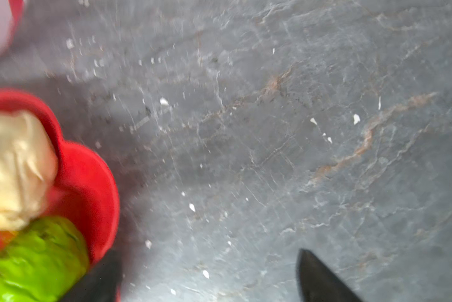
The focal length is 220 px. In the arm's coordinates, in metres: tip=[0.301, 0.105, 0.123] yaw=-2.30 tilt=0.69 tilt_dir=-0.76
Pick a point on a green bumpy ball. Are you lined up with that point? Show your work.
Green bumpy ball: at (11, 287)
Where the gripper would land if it went straight down: (205, 220)
Error right in the image ≈ -0.116 m
Error up in the image ≈ -0.025 m
Image right, in the arm's axes = (cos(yaw), sin(yaw)) = (cos(-2.30), sin(-2.30)) = (-0.666, -0.746)
Image up, in the arm's axes = (-sin(yaw), cos(yaw)) = (0.746, -0.666)
Move = error right × image right + error up × image up = -0.116 × (-0.666, -0.746) + (-0.025) × (0.746, -0.666) = (0.059, 0.103) m
Goal = tip + move = (0.301, 0.105) + (0.059, 0.103) = (0.360, 0.208) m
Distance to move = √(0.059² + 0.103²) = 0.119 m
Lined up (within 0.02 m)? 0.119 ≥ 0.02, so no
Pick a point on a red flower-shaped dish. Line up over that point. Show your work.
Red flower-shaped dish: at (84, 197)
Where the gripper would land if it went straight down: (205, 220)
Error right in the image ≈ -0.113 m
Error up in the image ≈ 0.022 m
Image right, in the arm's axes = (cos(yaw), sin(yaw)) = (cos(-2.30), sin(-2.30)) = (-0.666, -0.746)
Image up, in the arm's axes = (-sin(yaw), cos(yaw)) = (0.746, -0.666)
Move = error right × image right + error up × image up = -0.113 × (-0.666, -0.746) + 0.022 × (0.746, -0.666) = (0.092, 0.070) m
Goal = tip + move = (0.301, 0.105) + (0.092, 0.070) = (0.393, 0.175) m
Distance to move = √(0.092² + 0.070²) = 0.116 m
Lined up to begin with (within 0.02 m)? 0.116 ≥ 0.02, so no
